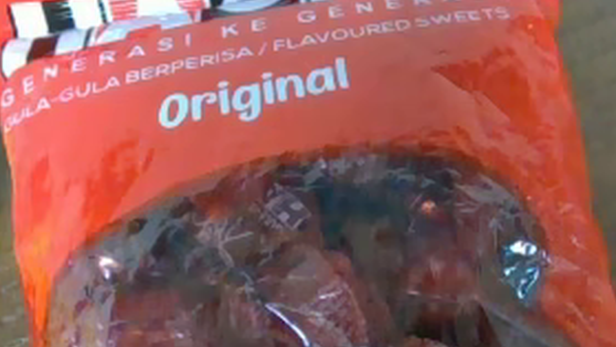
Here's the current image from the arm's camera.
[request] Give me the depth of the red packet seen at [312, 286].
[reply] Approximately 10.4 cm.
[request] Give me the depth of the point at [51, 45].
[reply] Approximately 14.0 cm.
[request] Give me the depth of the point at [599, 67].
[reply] Approximately 15.3 cm.
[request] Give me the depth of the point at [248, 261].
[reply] Approximately 10.8 cm.
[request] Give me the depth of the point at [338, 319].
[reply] Approximately 10.2 cm.
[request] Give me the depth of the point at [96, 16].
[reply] Approximately 14.2 cm.
